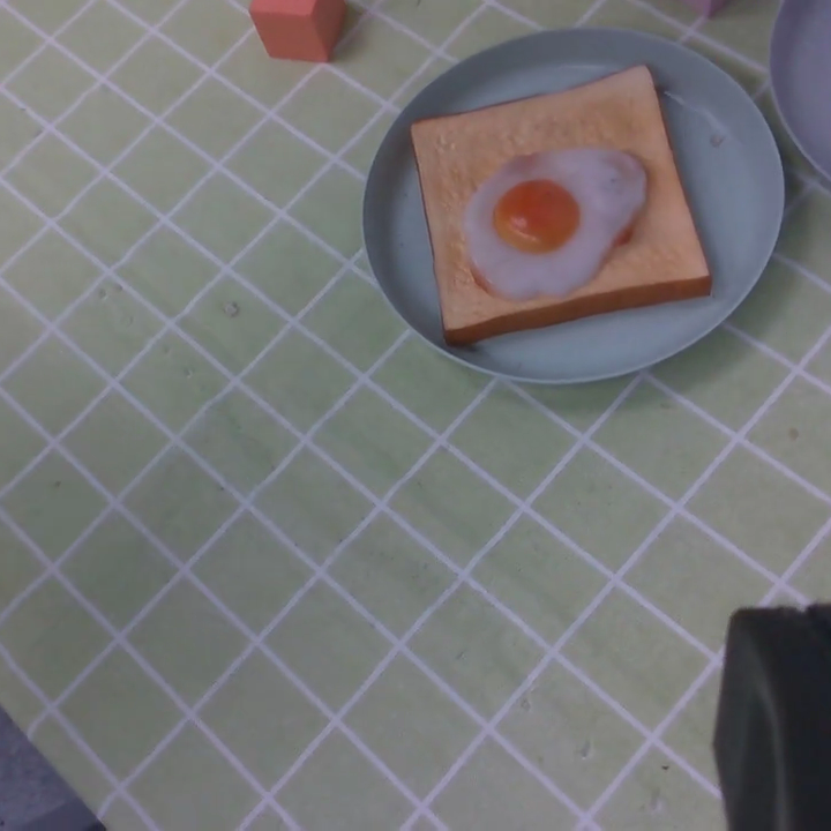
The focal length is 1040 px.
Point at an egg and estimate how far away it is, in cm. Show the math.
Location: (555, 206)
Edges: (464, 233), (639, 214)
Span in the image = sqrt((639 - 464)^2 + (233 - 214)^2) = 176 px
Real span ≈ 7.8 cm
Depth = focal length * real span / span in the image = 1040 * 7.8 / 176 = 46.1 cm
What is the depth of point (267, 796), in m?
0.425
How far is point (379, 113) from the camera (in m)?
0.544
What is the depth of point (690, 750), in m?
0.398
